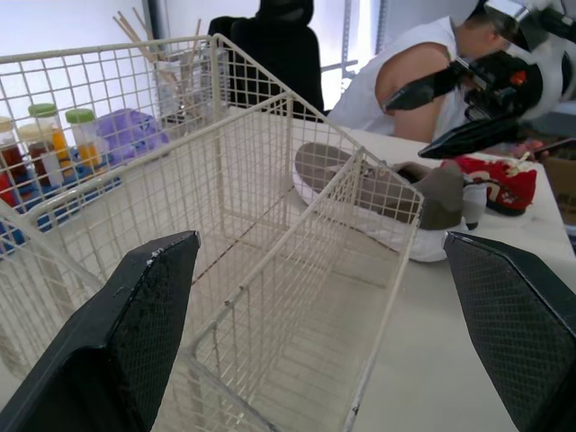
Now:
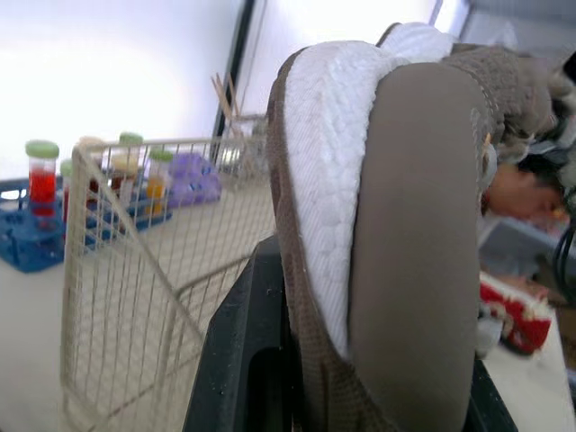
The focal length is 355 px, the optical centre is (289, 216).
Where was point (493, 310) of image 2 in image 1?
[476, 179]
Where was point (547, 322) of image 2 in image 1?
[533, 172]
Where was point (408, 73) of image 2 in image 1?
moved
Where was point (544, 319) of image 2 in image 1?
[530, 170]
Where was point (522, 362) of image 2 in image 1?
[515, 220]
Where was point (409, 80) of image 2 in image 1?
moved
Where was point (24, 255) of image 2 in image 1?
out of view
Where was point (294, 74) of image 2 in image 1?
moved
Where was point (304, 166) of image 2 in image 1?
moved
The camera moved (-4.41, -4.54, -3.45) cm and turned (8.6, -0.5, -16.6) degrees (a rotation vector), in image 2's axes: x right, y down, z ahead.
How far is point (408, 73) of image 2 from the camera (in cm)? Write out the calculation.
In image 1: it moved, so can't triangulate
Depth ~ 6.5 cm
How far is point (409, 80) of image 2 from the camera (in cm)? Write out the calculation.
In image 1: it moved, so can't triangulate
Depth ~ 6.4 cm
